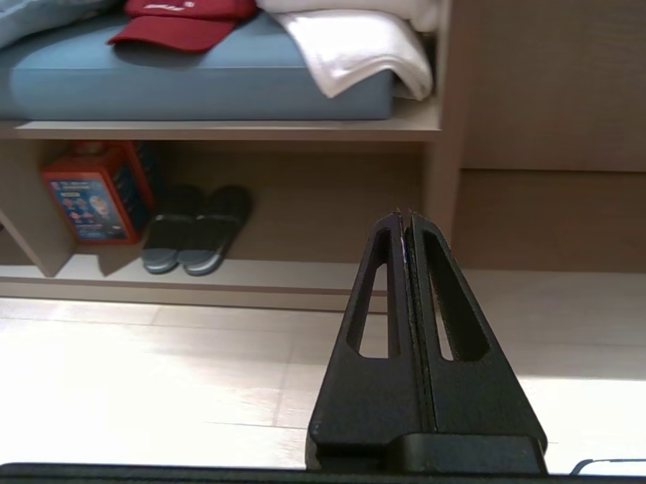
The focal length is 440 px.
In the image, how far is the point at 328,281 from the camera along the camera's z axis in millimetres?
902

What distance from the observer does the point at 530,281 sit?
0.928 m

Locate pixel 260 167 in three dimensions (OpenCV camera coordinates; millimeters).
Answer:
(-165, -201, 1212)

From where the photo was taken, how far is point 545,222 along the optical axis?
1047mm

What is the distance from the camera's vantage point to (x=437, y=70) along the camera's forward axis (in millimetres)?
639

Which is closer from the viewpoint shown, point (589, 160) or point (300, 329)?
point (300, 329)

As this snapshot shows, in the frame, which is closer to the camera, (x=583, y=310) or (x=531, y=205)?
(x=583, y=310)

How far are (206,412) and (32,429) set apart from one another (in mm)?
308

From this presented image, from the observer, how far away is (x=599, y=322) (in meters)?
0.835

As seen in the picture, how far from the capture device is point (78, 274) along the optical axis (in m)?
0.992

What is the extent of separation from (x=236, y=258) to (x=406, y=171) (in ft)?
1.590

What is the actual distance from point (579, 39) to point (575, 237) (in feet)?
1.509

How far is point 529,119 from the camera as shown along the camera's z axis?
110.6 cm

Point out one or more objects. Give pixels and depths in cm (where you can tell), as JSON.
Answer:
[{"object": "red box", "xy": [91, 195], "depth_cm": 95.7}, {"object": "red cap", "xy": [182, 16]}, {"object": "blue cushion", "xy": [157, 80], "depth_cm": 66.0}, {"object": "shoe shelf", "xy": [203, 282], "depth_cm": 93.5}]

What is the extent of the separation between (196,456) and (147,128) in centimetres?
53.9

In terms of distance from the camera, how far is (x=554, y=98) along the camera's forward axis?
105.7 cm

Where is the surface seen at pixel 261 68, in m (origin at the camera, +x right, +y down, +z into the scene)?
(-0.085, -0.244, 0.629)

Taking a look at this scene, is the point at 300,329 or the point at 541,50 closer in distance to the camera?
the point at 300,329
